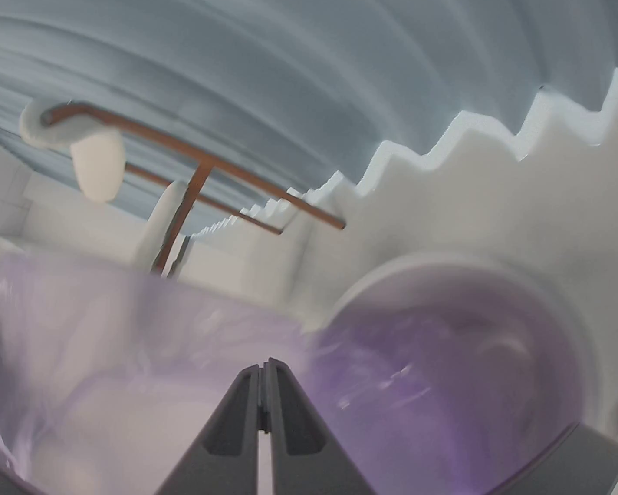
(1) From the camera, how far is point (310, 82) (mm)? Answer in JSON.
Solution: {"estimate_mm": 400}
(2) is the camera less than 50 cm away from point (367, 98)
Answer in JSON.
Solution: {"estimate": true}
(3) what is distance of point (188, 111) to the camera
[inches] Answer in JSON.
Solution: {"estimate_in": 18.8}
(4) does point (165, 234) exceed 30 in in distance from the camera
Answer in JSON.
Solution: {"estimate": false}
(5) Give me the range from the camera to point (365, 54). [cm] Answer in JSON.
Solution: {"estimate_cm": 29.5}
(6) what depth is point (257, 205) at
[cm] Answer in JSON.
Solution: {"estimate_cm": 108.8}
